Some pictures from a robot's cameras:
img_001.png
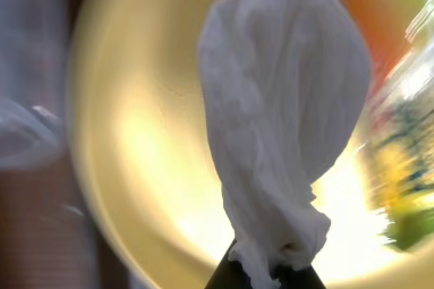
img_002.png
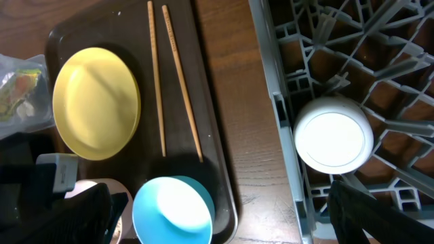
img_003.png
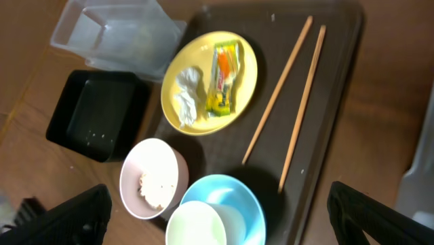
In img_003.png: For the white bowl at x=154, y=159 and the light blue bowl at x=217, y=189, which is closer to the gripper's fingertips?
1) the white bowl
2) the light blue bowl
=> 2) the light blue bowl
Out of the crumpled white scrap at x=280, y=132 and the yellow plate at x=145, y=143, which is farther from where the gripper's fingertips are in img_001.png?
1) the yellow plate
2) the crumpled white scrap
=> 1) the yellow plate
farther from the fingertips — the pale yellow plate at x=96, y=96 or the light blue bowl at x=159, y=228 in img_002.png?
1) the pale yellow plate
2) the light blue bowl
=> 1) the pale yellow plate
